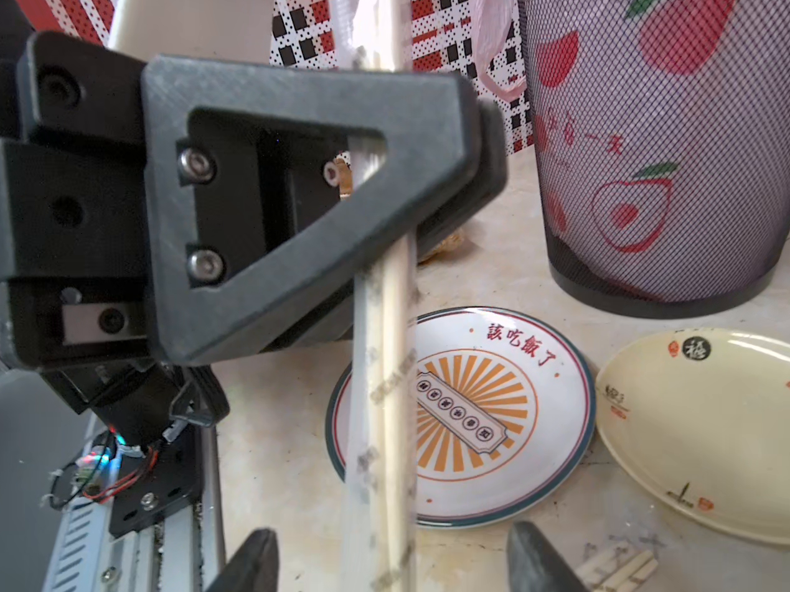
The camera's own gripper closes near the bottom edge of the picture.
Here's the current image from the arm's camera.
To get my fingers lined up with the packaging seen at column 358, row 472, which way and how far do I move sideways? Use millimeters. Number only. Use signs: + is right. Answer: -7
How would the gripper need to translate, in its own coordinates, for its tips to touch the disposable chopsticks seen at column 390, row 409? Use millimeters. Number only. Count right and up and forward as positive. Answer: [0, 36, 5]
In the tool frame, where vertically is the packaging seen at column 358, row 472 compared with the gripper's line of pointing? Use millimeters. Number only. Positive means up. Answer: 24
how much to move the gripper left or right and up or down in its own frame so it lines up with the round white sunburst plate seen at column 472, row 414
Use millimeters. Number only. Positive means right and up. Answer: [63, -114]
